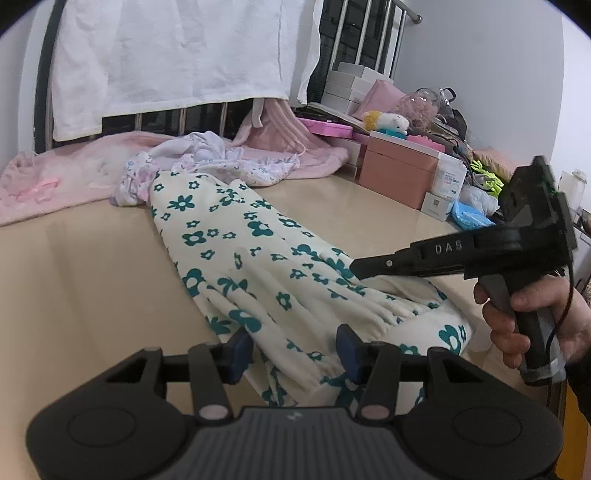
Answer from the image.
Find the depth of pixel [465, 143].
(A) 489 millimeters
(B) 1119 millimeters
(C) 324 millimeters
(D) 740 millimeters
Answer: D
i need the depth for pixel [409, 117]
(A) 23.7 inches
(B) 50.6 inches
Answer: A
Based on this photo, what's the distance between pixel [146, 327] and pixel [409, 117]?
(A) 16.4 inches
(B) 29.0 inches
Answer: B
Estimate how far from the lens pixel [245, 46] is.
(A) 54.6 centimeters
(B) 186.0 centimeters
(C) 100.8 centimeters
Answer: A
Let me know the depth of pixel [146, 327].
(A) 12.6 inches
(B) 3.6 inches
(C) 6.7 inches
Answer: C
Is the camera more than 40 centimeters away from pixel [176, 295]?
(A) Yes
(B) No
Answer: B
